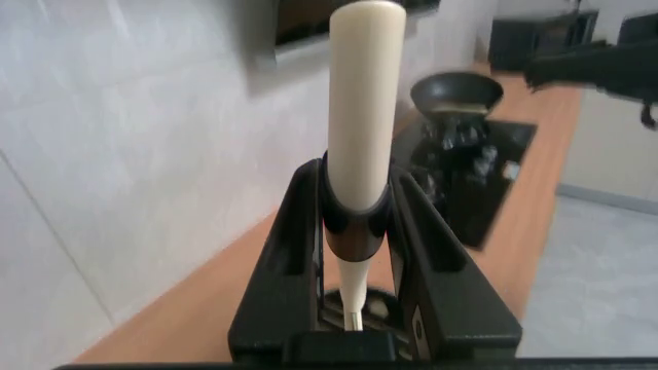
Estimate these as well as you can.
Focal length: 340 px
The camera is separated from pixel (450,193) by 840 millimeters.
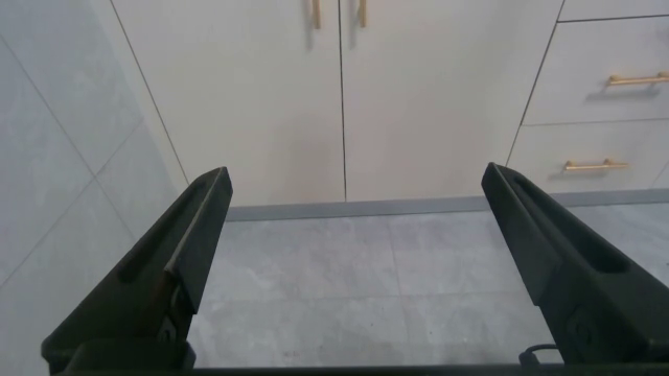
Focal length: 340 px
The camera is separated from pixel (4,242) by 423 millimeters.
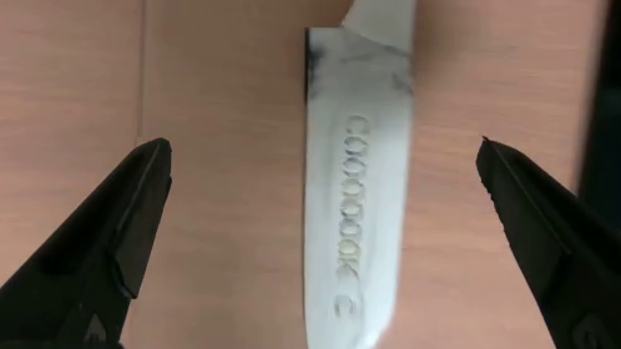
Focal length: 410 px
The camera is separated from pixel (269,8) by 187 millimeters.
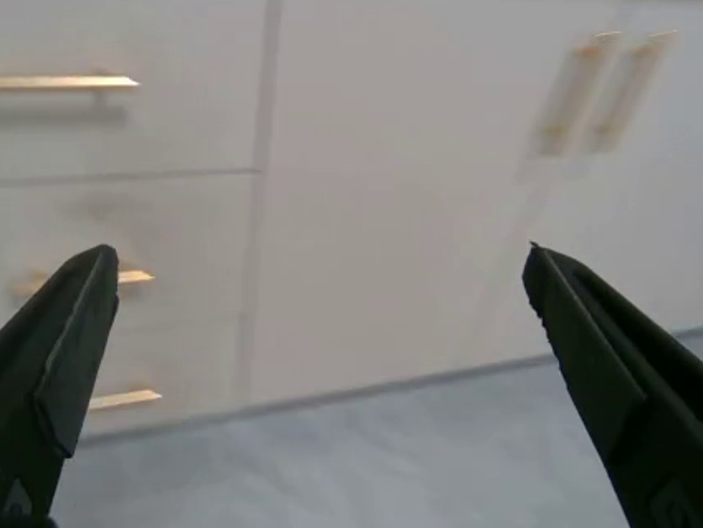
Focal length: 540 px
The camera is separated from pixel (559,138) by 727 millimeters.
